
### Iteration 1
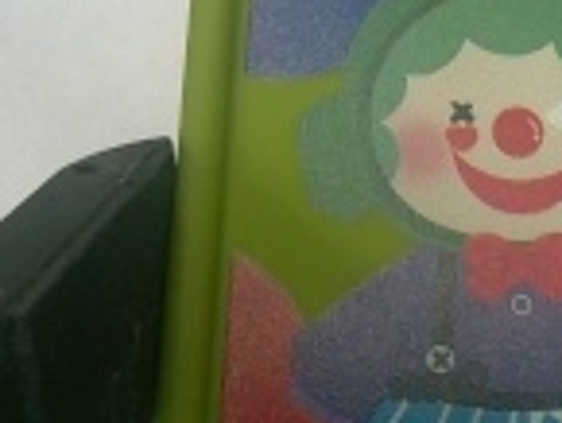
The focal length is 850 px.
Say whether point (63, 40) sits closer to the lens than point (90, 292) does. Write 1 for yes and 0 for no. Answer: 0
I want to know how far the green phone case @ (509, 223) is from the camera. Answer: 8.1 centimeters
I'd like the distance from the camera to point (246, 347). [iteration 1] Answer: 8.2 centimeters

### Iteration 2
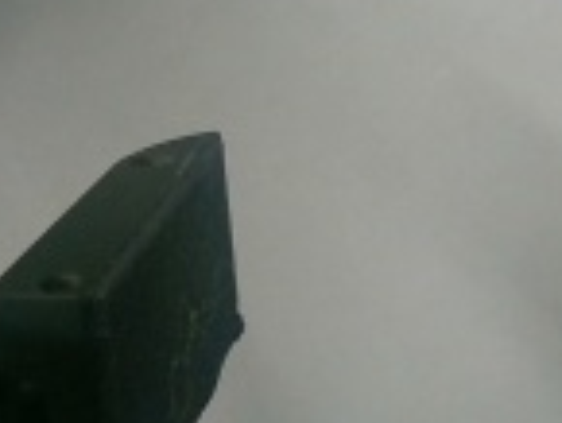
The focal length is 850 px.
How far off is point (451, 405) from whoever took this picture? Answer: 15.0 centimeters
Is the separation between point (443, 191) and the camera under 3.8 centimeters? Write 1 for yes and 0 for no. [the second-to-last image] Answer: 0

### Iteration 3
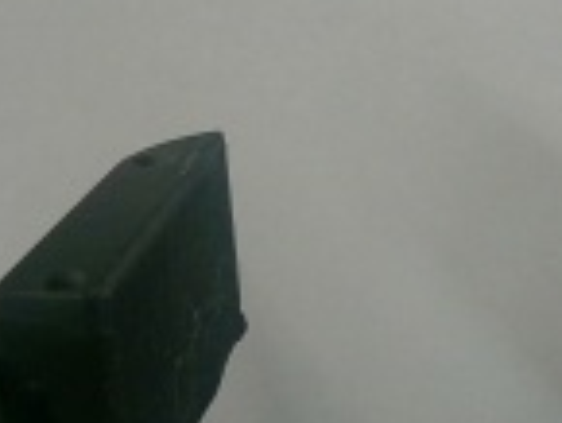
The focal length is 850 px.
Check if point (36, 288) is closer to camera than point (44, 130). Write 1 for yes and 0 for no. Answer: 1
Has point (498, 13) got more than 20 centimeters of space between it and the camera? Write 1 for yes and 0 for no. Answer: 0
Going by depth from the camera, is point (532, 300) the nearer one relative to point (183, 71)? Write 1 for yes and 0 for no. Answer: 1
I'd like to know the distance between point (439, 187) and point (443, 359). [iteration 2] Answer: 3.5 centimeters
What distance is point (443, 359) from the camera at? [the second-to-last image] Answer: 15.5 centimeters
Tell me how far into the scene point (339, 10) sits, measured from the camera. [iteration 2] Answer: 19.9 centimeters
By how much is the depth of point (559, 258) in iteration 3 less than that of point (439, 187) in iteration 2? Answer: 3.4 centimeters
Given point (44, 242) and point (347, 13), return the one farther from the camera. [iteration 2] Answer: Point (347, 13)
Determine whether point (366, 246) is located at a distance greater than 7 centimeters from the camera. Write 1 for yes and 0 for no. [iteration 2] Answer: 1
